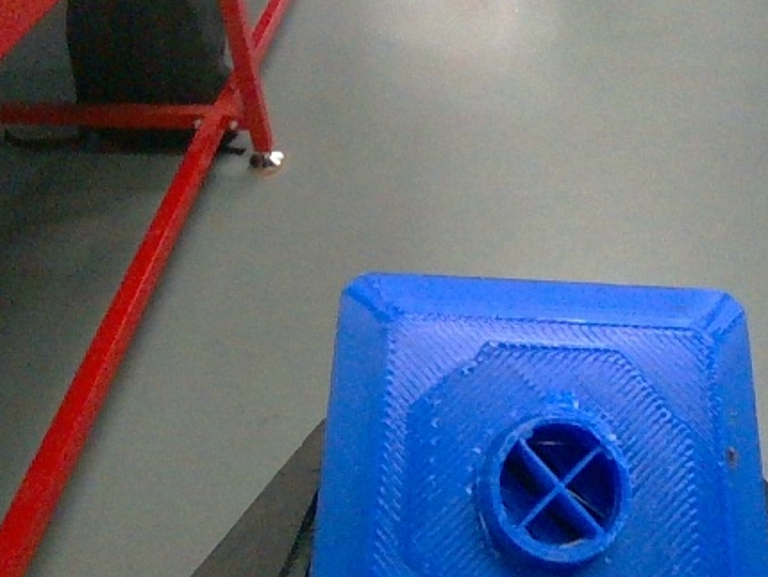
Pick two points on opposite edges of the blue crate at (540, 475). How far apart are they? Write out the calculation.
Real size ≈ 4.2 cm
Opposite edges: (322, 475), (759, 475)
Apparent size = 759 − 322 = 437 px
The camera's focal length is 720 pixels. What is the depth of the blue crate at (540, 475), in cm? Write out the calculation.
Depth = focal length × real size ÷ apparent size = 720 × 4.2 ÷ 437 = 6.9 cm
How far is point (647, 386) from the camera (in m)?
0.070
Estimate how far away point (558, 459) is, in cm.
6.6
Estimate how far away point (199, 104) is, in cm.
168.3
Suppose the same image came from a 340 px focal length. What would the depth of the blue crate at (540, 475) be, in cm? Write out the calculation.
Depth = focal length × real size ÷ apparent size = 340 × 4.2 ÷ 437 = 3.3 cm
